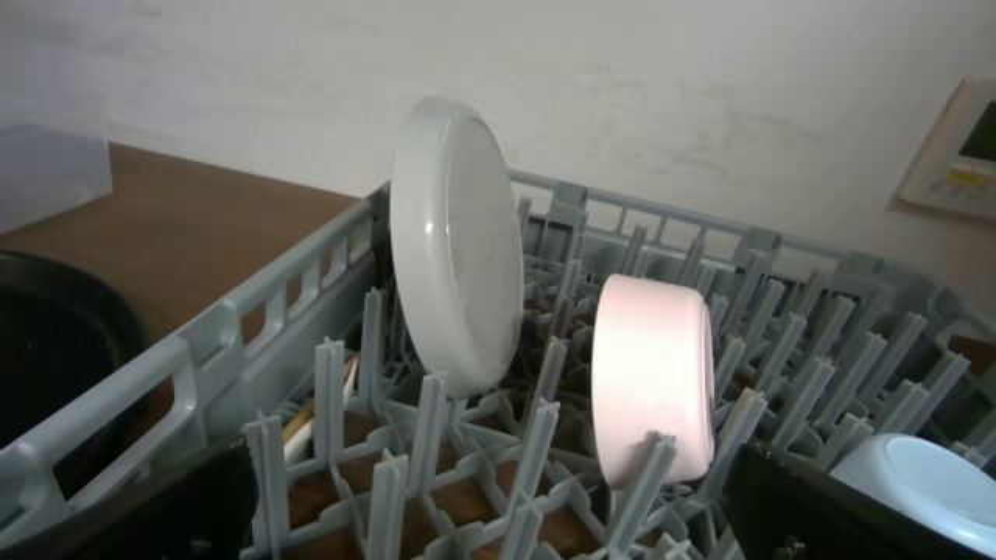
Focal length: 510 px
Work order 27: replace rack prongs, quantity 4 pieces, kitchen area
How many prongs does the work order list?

4 pieces

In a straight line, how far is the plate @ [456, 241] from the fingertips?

Roughly 16.4 cm.

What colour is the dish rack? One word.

Grey

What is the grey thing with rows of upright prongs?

A dish rack

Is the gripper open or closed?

Open

